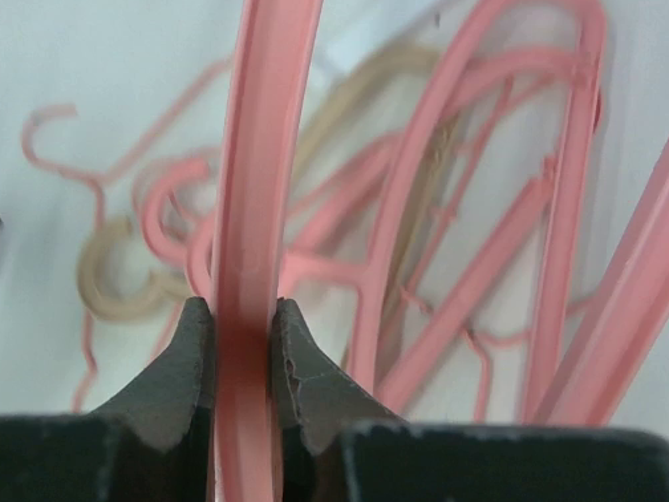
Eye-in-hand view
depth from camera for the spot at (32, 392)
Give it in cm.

41.8

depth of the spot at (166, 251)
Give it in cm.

41.2

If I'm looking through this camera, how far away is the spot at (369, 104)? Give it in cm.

40.6

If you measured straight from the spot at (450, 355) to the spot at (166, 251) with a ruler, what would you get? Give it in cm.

21.0

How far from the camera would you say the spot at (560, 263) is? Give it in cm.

35.5

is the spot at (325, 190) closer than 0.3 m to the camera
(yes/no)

no

